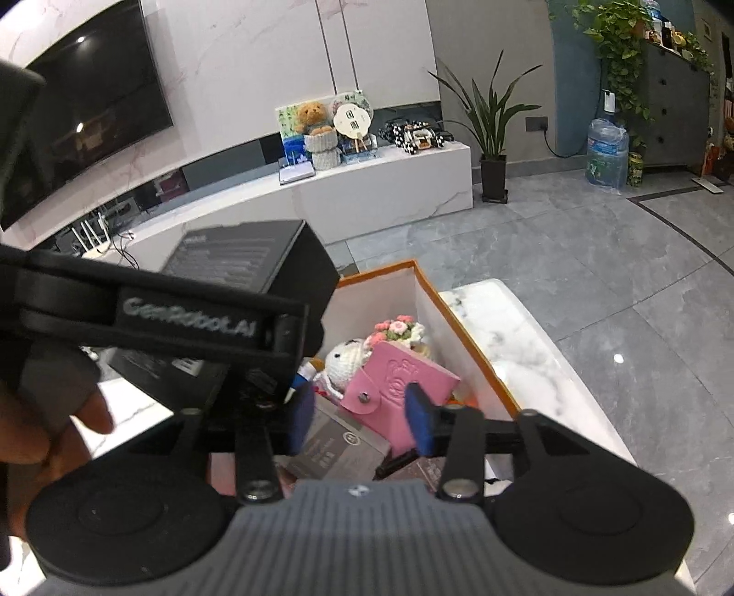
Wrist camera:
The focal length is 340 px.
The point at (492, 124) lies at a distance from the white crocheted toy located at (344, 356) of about 148.5 centimeters.
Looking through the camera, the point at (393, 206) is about 145.7 centimeters away.
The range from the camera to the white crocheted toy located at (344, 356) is 34.2 centimeters.
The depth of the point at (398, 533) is 4.7 centimeters.
